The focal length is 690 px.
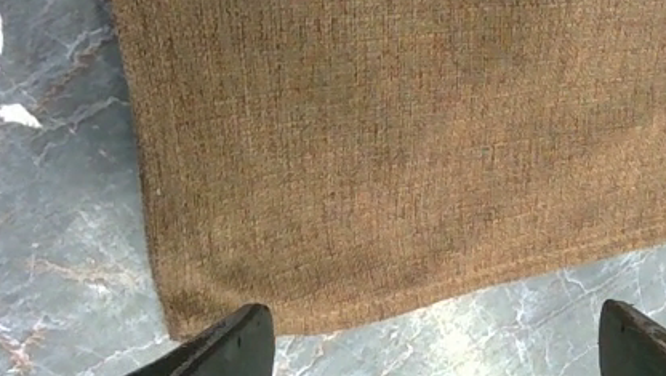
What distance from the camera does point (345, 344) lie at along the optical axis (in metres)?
0.21

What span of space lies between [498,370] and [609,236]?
63 mm

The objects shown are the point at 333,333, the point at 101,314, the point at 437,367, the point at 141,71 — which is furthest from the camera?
the point at 437,367

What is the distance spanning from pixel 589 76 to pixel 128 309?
0.471 feet

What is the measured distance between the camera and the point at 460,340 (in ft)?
0.76

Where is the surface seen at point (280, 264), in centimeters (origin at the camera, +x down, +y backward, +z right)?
(2.1, -19.4, -1.3)

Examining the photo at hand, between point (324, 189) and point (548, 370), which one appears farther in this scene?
point (548, 370)

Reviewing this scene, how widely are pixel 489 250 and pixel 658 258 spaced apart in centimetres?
8.0

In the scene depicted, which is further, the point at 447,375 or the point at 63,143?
the point at 447,375

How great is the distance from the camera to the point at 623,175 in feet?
0.72

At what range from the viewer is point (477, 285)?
219 millimetres

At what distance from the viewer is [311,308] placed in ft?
0.66

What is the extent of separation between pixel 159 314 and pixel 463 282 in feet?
0.30

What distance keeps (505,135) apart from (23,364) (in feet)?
0.46

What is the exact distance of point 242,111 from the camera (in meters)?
0.17

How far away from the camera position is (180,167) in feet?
0.57

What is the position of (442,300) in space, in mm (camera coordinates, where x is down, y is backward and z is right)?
(36, -217, 35)

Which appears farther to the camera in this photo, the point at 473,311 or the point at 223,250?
the point at 473,311

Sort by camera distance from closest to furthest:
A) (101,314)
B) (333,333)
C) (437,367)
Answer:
(101,314) < (333,333) < (437,367)

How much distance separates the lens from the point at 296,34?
168mm

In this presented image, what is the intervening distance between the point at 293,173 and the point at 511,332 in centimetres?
10.5

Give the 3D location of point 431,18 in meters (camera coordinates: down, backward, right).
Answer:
(-0.043, -0.175, 0.025)

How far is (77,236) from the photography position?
0.572 ft
